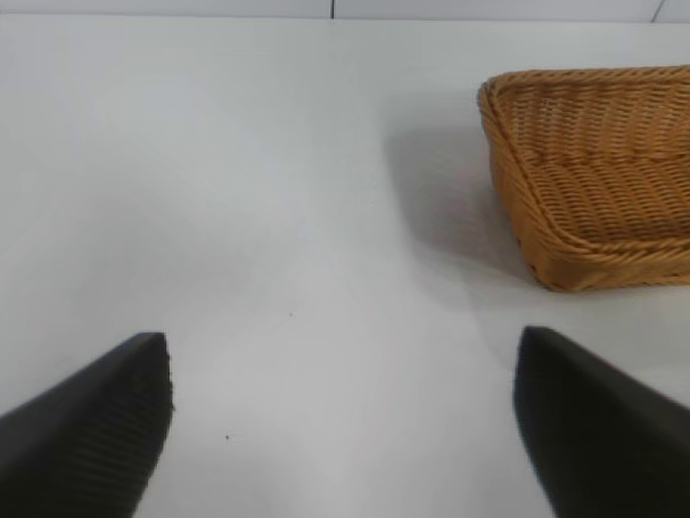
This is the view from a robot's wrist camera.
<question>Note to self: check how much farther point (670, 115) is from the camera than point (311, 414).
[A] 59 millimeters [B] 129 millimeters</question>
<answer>B</answer>
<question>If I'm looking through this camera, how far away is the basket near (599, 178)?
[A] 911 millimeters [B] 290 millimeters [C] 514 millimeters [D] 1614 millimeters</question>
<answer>C</answer>
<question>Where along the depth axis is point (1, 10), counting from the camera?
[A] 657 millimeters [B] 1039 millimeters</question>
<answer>A</answer>
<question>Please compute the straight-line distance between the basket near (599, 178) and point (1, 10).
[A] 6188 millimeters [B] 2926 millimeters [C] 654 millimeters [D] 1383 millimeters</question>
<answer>C</answer>
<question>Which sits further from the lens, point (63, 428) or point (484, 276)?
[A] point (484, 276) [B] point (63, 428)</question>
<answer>A</answer>
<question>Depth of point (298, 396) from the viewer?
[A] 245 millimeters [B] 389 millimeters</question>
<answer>B</answer>
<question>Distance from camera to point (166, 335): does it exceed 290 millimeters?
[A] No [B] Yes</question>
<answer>B</answer>
